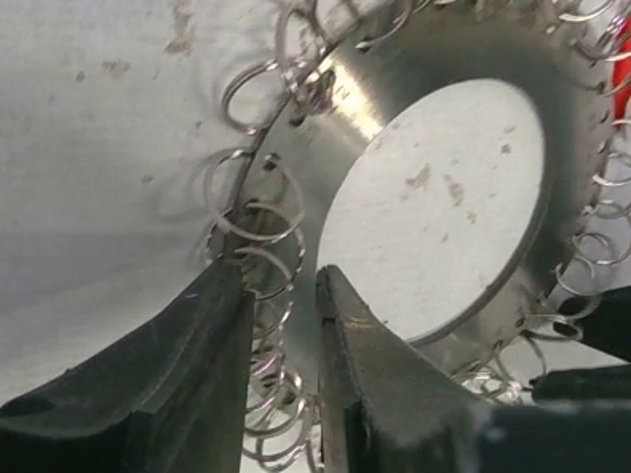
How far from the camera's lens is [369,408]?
0.241 ft

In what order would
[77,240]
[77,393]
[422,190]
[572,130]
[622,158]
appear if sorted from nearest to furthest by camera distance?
[77,393] → [77,240] → [422,190] → [572,130] → [622,158]

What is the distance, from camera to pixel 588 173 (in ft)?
0.75

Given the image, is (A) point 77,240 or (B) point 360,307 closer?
(B) point 360,307

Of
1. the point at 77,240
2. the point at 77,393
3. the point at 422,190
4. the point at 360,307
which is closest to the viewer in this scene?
the point at 77,393

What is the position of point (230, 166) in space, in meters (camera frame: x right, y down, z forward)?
(-0.019, -0.016, 0.154)

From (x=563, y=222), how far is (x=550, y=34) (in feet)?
0.23

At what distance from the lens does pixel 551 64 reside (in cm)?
19.6

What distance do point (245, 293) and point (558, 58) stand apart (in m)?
0.12

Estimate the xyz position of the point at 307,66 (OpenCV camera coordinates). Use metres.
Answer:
(-0.002, -0.038, 0.153)

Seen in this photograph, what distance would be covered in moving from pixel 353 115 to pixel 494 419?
138 mm

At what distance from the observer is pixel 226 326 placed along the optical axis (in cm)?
10.8

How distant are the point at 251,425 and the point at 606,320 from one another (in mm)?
134

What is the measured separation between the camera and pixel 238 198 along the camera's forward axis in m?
0.16

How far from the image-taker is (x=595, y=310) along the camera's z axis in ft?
0.82

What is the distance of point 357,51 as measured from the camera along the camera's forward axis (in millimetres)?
158

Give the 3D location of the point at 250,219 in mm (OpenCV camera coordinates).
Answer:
(-15, -4, 163)

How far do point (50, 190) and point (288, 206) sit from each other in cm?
5.6

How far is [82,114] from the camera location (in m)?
0.13

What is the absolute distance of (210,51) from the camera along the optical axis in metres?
0.14

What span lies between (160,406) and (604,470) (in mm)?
51

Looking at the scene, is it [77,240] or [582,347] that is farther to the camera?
[582,347]

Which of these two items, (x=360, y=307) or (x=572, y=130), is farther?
(x=572, y=130)
